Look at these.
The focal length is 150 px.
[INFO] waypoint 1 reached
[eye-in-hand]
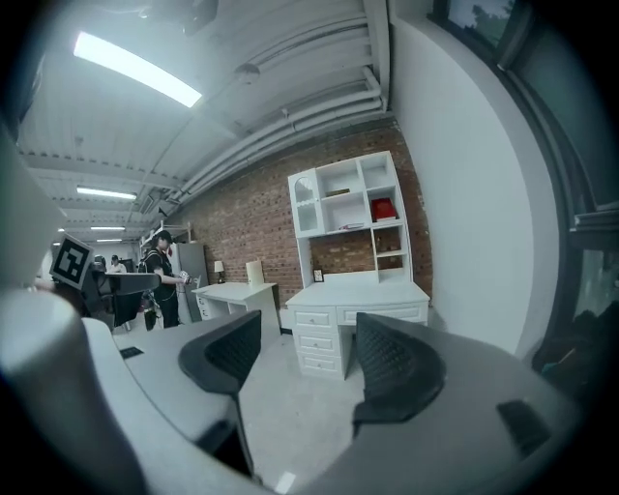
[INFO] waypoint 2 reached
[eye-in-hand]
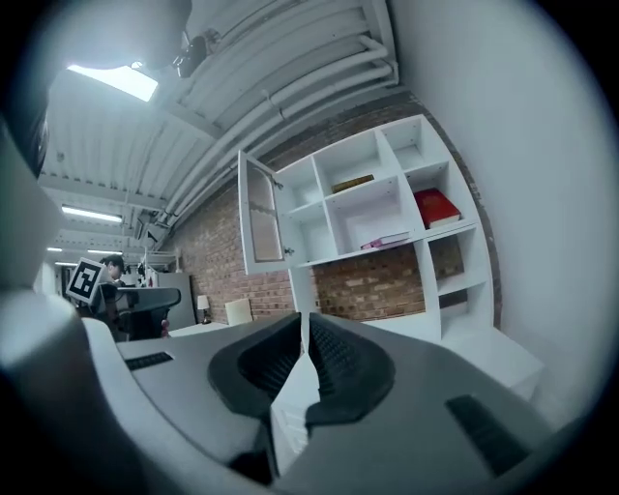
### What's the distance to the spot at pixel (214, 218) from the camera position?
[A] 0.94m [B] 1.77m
B

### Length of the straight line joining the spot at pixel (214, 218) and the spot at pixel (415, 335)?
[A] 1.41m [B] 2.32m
B

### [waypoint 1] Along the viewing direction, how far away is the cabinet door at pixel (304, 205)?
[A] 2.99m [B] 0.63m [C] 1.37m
C

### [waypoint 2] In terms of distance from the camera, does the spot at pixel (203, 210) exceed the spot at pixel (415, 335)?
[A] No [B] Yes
B

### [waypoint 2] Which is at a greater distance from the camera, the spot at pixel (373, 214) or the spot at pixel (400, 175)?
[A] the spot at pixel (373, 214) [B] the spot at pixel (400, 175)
A

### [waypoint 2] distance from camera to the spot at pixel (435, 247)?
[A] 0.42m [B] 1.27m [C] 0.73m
C

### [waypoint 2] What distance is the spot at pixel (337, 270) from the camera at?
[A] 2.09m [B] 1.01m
B

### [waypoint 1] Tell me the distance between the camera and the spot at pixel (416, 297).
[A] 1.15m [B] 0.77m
B

